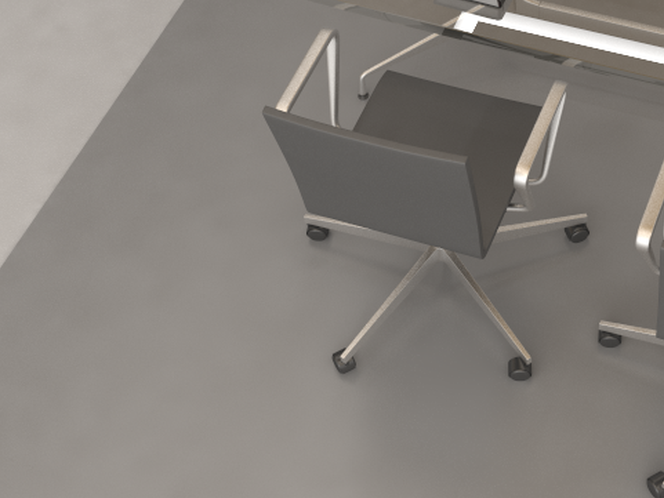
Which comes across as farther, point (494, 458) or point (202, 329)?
point (202, 329)

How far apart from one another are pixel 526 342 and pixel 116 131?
1.34 meters

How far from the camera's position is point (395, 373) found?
2.96 meters

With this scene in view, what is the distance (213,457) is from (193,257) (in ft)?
1.94

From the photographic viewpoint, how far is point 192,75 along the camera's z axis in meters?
3.65

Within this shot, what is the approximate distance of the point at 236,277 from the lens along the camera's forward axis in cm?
320

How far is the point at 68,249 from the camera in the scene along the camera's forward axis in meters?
3.33

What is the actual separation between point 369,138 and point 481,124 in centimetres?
55

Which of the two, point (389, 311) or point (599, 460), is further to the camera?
point (389, 311)

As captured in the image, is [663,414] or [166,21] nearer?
[663,414]

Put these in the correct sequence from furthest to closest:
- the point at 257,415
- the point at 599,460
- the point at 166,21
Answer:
the point at 166,21 > the point at 257,415 > the point at 599,460

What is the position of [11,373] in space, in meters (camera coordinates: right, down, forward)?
(-0.79, 0.31, 3.13)

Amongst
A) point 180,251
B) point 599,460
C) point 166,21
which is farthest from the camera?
point 166,21

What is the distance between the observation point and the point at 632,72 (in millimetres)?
2451

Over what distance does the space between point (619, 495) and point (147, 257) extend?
4.52ft

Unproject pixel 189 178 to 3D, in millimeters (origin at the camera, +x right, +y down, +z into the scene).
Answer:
(-380, -187, 3417)

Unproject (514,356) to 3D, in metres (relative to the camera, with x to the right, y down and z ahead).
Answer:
(0.44, 0.26, 2.93)

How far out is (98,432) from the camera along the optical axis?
2.99 m

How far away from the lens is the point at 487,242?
103 inches

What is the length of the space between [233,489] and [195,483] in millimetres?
94

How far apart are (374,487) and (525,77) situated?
131 centimetres

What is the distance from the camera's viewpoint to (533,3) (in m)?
2.60

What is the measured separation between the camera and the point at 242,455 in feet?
9.48
